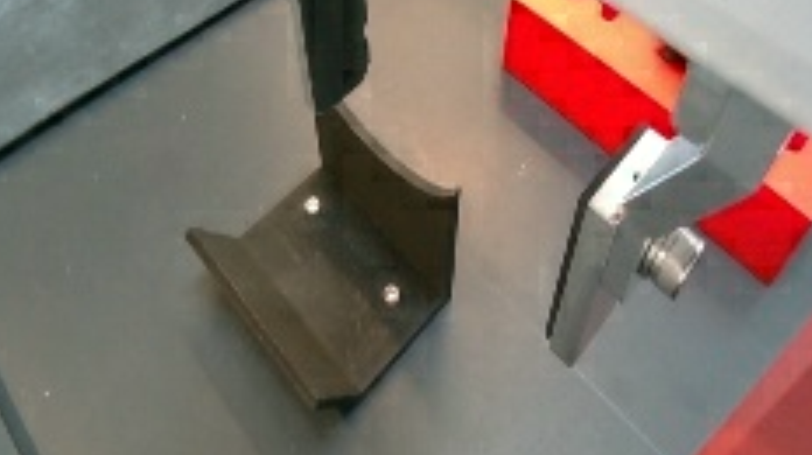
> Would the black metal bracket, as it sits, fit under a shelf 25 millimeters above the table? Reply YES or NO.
NO.
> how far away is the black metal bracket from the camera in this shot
About 343 millimeters.
